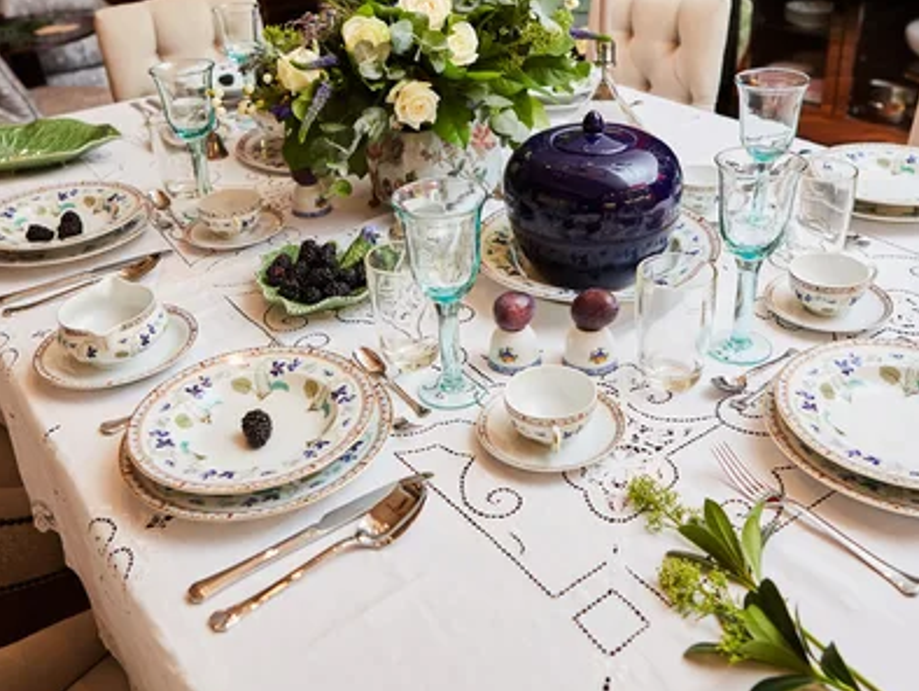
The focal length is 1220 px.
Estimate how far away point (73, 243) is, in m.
1.476
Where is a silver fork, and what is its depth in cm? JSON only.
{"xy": [810, 519], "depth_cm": 98.9}
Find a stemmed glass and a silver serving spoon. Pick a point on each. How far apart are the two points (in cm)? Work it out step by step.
Stemmed glass: at (444, 269), depth: about 110.6 cm
Silver serving spoon: at (362, 538), depth: about 99.2 cm
Difference across the image: about 22.9 cm
Depth difference = 110.6 - 99.2 = 11.4 cm
Straight-line distance = sqrt(difference across the image^2 + depth difference^2) = sqrt(22.9^2 + 11.4^2) = 25.6 cm
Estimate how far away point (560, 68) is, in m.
1.425
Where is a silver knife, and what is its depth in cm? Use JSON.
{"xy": [297, 540], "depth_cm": 99.0}
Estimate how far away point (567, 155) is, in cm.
126.4
